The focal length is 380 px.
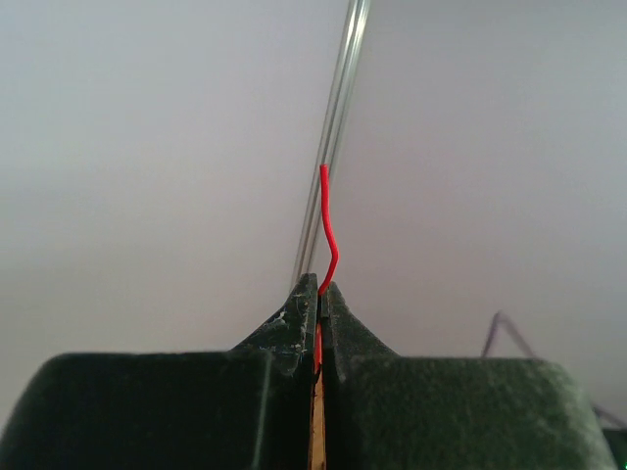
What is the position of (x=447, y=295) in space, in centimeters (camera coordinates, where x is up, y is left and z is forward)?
(-12.1, -27.3, 81.8)

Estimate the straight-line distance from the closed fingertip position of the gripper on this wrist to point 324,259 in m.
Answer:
0.83

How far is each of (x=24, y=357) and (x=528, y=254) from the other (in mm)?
825

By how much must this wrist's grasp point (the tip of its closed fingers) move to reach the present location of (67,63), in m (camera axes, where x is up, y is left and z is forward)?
(0.218, 0.287, 0.281)

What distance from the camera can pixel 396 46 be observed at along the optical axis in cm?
76.1

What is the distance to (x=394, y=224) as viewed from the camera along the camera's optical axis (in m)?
0.85

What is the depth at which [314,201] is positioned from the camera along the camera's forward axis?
3.070 feet

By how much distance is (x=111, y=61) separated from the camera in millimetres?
466

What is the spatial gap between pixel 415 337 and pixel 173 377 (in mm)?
905

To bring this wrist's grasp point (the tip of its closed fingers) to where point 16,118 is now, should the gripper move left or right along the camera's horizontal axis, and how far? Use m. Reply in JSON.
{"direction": "left", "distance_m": 0.330}

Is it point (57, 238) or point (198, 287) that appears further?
point (198, 287)

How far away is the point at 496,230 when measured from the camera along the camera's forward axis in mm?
733

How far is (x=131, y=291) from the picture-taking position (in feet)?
2.02

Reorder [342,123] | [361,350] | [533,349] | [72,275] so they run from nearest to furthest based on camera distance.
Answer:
[361,350] → [72,275] → [533,349] → [342,123]

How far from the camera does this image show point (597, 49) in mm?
587

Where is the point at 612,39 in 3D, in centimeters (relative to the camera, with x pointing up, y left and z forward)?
(30.2, -44.5, 57.5)

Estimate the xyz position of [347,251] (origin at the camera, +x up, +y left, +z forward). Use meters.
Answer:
(-0.031, -0.068, 0.937)

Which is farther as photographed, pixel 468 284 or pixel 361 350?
pixel 468 284

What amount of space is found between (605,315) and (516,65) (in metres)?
0.46

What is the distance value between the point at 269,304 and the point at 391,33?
672 mm

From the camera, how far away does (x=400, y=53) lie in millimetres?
759

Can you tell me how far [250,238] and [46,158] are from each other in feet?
1.37

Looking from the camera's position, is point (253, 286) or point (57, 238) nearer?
point (57, 238)

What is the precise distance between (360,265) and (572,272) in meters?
0.43

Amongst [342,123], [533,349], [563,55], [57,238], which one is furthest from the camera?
[342,123]

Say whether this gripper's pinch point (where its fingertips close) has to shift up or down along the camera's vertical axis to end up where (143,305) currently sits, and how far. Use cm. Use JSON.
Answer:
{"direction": "down", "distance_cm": 9.6}

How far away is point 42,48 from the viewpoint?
0.41 meters
